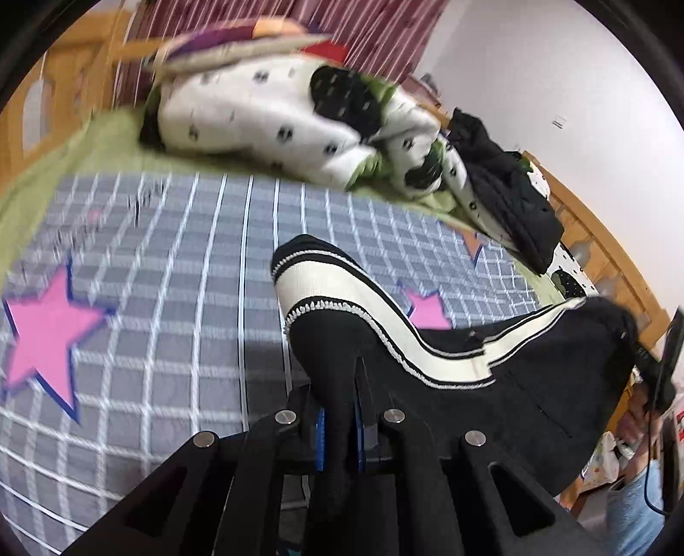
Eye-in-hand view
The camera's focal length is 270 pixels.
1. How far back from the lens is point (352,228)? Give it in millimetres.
From where the picture was taken, point (352,228) is about 416 mm away.
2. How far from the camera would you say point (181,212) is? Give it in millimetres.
Along the camera's viewing axis, point (181,212) is 300 mm out.
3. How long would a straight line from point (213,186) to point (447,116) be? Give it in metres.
Point (213,186) and point (447,116) are 1.025 m apart.
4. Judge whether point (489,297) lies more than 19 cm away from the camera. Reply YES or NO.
YES
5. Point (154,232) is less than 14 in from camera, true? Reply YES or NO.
YES
